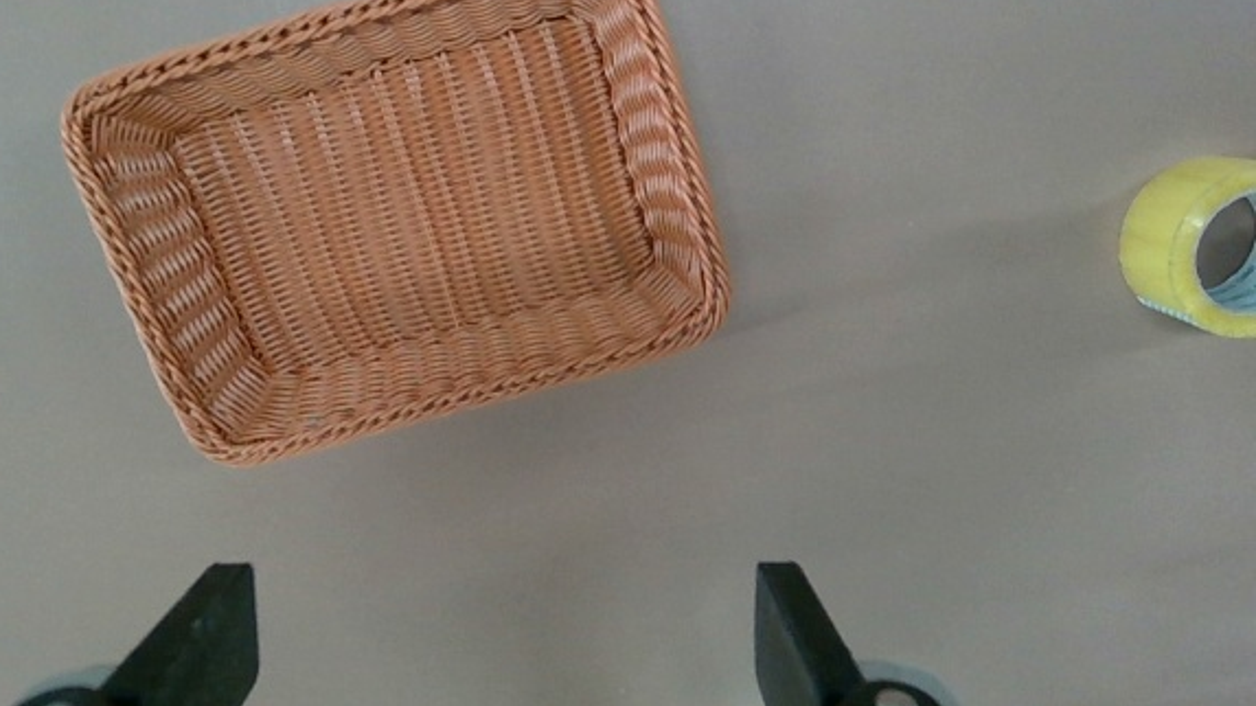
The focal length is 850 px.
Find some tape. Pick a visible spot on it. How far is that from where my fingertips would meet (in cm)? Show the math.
Where the fingertips would meet: at (508, 582), depth ≈ 16.4 cm
Tape: at (1186, 244), depth ≈ 52.2 cm
Ahead = object depth − fingertip depth = 52.2 − 16.4 = 35.8 cm
Right of the fingertips ≈ 39.8 cm
Down from the fingertips ≈ -7.3 cm
Straight-line distance = √(ahead² + right² + down²) = √(35.8² + 39.8² + (-7.3)²) = 54.0 cm
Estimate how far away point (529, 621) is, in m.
0.609
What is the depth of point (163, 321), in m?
0.503
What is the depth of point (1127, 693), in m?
0.633
